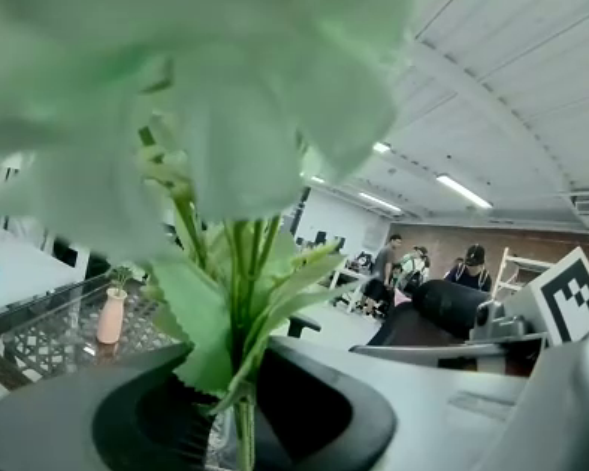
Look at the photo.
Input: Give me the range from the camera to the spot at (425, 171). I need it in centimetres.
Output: Depth: 397.7 cm.
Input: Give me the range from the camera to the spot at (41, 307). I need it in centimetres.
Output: Depth: 33.4 cm.
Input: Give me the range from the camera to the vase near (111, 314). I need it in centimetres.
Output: Depth: 39.3 cm.
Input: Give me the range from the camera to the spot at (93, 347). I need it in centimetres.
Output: Depth: 35.4 cm.
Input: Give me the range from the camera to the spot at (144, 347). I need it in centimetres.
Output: Depth: 46.0 cm.
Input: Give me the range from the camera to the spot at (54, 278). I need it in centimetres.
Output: Depth: 50.7 cm.
